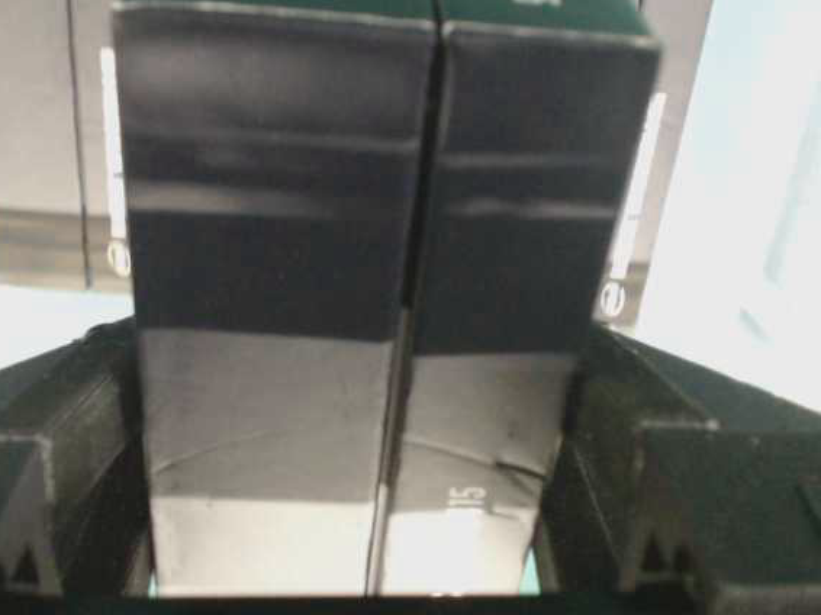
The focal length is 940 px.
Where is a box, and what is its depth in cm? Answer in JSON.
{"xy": [274, 41], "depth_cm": 8.8}
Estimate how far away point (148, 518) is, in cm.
12.7
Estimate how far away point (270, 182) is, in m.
0.097
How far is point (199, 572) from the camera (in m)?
0.129
